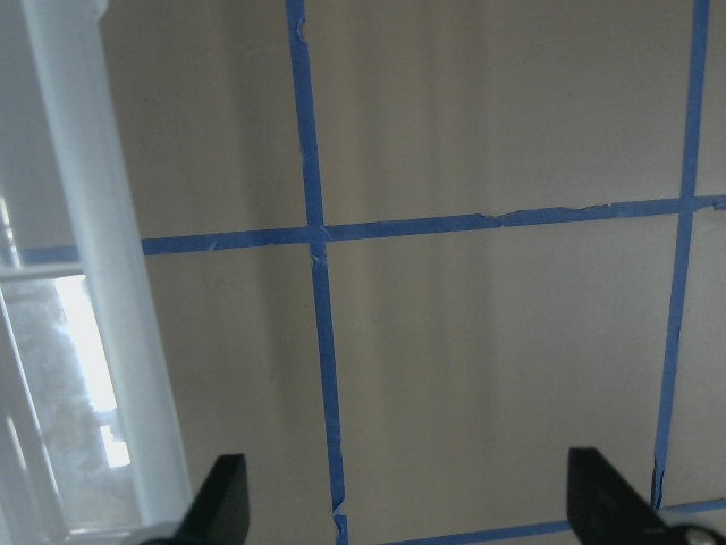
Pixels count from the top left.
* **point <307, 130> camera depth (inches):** 12.1
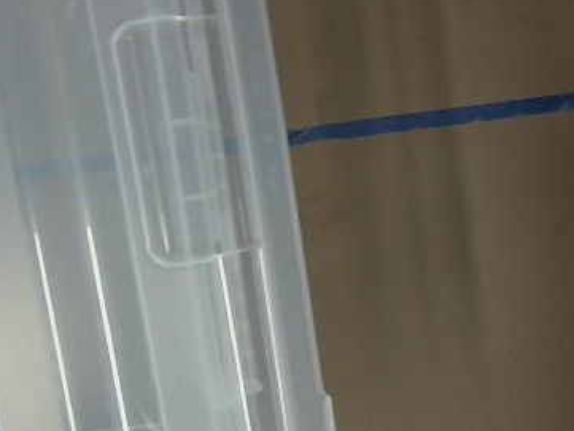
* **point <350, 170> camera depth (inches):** 17.7
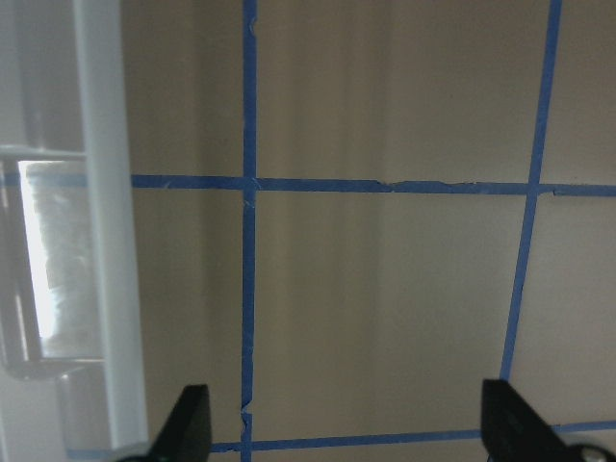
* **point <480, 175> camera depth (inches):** 14.8
